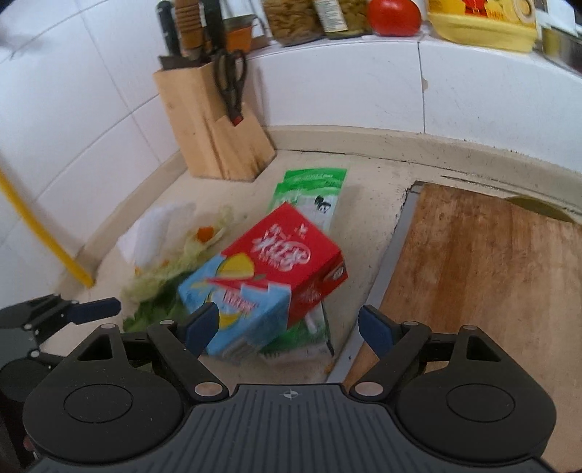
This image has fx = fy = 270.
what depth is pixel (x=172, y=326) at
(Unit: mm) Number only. 92
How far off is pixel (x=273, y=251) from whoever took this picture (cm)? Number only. 17.8
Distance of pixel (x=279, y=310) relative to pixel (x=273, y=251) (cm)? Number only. 3.9
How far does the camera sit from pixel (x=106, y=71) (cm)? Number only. 31.0
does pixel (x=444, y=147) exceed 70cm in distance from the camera no
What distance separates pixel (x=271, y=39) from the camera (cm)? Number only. 40.9
